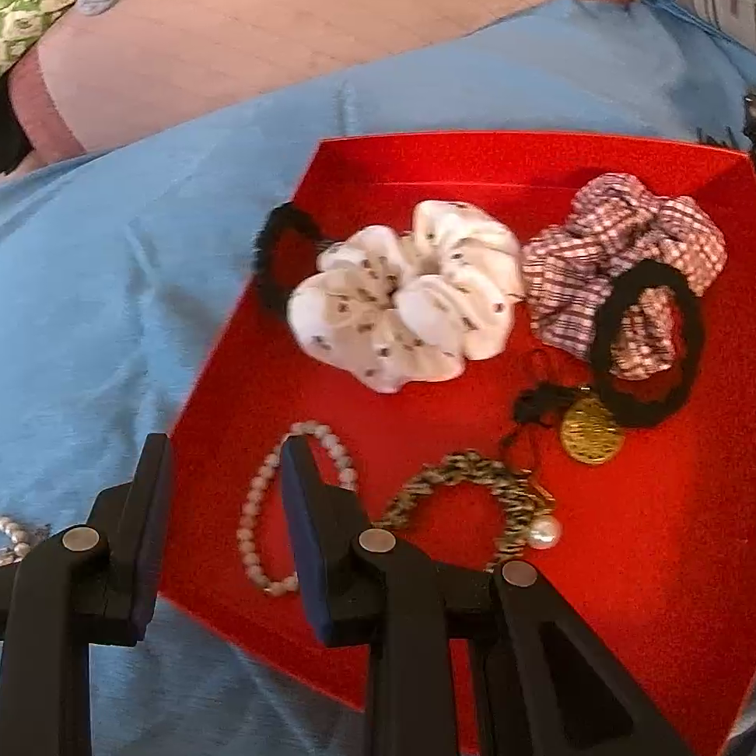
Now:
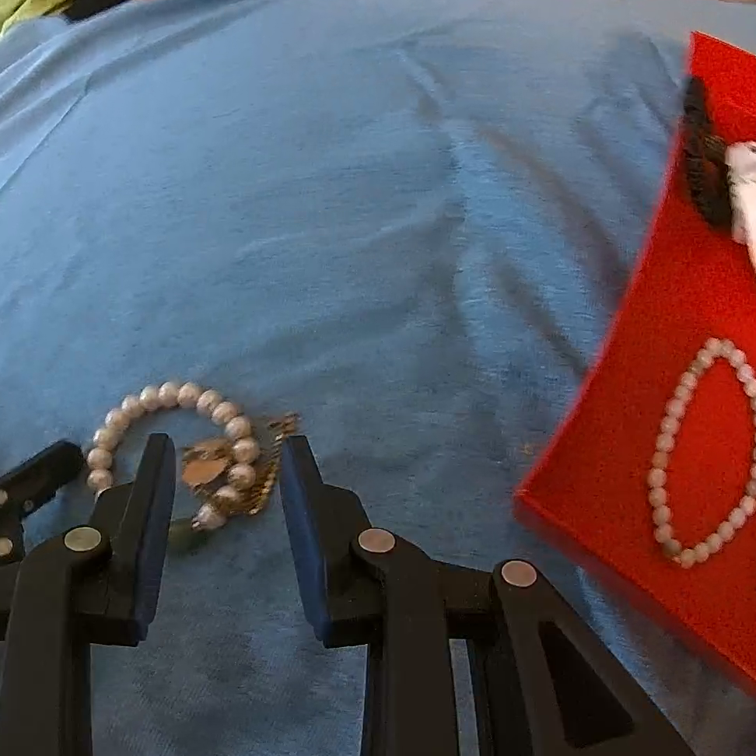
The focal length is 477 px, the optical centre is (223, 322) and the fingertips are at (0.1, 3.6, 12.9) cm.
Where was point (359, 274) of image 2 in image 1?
[85, 424]
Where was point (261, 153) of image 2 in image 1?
[38, 339]
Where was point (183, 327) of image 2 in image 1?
out of view
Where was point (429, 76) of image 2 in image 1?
[143, 250]
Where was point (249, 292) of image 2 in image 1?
[27, 446]
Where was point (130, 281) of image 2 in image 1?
out of view
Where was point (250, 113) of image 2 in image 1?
[34, 305]
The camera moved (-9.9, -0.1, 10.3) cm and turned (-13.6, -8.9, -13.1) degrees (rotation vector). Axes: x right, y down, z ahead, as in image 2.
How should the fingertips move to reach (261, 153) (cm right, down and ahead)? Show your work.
Match in image 1: (38, 339)
Lens distortion: too large to triangulate
Depth by eye ≈ 24.9 cm
Right of the camera ≈ 2.1 cm
Down from the camera ≈ -9.3 cm
Offset = (right, down, depth) - fingertips = (2.1, -9.3, 24.9) - (0.1, 3.6, 12.9) = (2.0, -12.9, 12.0) cm
If I closed now, would that point be between the fingertips? no
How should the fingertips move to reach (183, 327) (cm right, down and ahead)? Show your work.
Match in image 1: out of view, so can't triangulate
Depth by eye ≈ 20.7 cm
Right of the camera = (x - centre x) · depth / focal length = (183 - 223) · 20.7 / 477 = -1.7 cm
Down from the camera = (y - centre y) · depth / focal length = (327 - 322) · 20.7 / 477 = 0.2 cm
Offset = (right, down, depth) - fingertips = (-1.7, 0.2, 20.7) - (0.1, 3.6, 12.9) = (-1.8, -3.4, 7.8) cm
If I closed now, would that point be between the fingertips? no
